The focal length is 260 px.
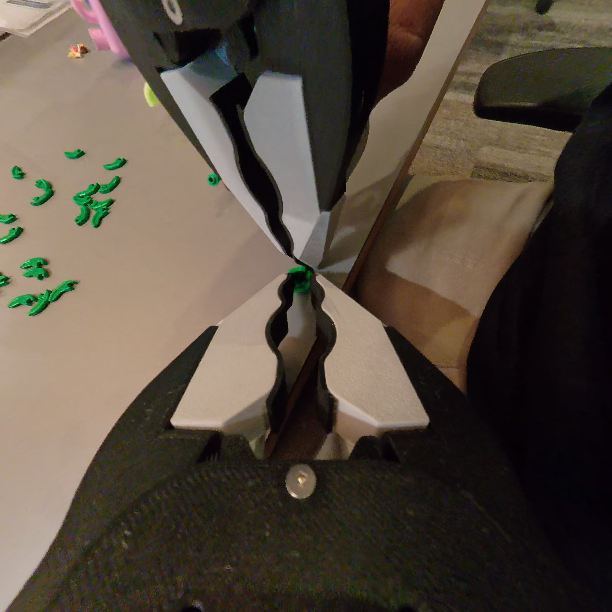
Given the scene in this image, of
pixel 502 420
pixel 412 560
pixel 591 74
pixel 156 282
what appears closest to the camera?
pixel 412 560

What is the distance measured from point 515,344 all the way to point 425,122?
0.18 metres

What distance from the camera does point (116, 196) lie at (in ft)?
0.68

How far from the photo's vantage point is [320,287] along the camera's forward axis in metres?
0.12

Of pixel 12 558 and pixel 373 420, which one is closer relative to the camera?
pixel 373 420

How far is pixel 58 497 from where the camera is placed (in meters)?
0.13

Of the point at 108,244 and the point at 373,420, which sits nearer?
the point at 373,420

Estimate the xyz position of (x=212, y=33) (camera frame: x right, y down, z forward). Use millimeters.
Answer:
(-28, -82, 77)

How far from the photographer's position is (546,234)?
13.7cm

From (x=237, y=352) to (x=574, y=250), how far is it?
0.15 metres

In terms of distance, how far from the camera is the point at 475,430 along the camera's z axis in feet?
0.21

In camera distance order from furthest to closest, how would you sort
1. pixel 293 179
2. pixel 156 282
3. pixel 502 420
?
pixel 156 282, pixel 502 420, pixel 293 179

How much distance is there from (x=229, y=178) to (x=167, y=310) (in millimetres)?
94

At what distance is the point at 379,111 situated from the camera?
0.684 ft

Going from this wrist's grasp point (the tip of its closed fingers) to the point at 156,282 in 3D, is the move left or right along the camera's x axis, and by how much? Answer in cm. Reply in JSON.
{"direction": "left", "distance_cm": 10.0}

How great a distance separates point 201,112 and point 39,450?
0.19 m

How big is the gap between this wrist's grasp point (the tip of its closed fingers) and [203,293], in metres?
0.07

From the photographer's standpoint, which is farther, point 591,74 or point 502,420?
point 591,74

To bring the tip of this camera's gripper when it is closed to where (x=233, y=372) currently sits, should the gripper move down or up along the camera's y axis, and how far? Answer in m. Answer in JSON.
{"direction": "down", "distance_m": 0.035}

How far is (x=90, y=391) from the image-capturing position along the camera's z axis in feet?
0.48

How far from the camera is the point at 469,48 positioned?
1.28 m

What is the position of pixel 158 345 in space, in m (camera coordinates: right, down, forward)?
(-0.088, 0.024, 0.154)

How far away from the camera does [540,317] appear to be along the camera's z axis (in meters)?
0.11

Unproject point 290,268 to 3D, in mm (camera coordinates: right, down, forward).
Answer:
(-9, -22, 152)

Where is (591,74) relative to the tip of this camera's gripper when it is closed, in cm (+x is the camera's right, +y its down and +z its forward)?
(24.4, -18.4, 6.7)

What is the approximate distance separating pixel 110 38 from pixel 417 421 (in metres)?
0.42

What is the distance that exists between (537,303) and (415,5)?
12.3cm
